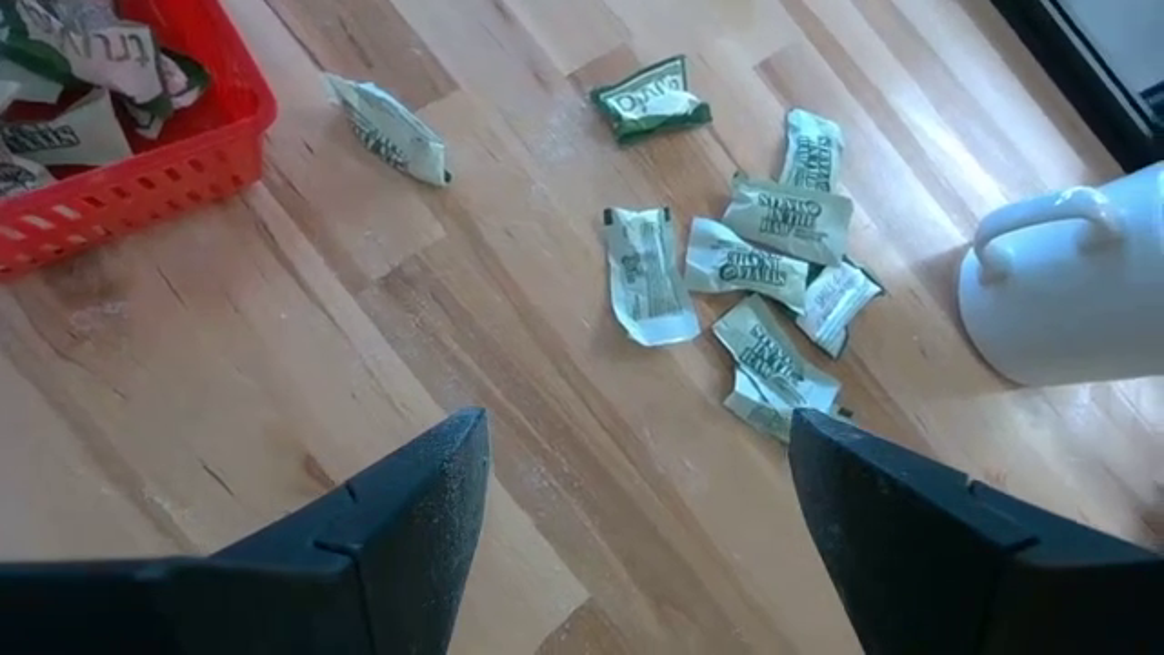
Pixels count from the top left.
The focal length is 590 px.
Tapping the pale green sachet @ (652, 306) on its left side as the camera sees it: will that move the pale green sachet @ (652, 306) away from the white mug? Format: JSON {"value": "no"}
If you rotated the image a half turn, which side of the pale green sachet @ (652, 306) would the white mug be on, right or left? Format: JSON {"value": "left"}
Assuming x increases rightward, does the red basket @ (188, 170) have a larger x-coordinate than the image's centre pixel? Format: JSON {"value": "no"}
